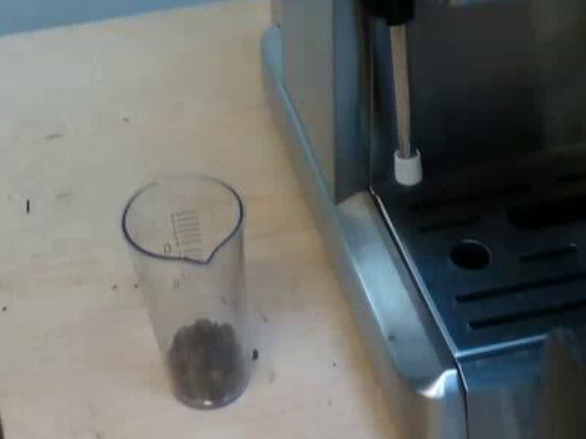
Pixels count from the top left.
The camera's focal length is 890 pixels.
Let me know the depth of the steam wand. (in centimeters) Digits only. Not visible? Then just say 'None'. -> 40.3
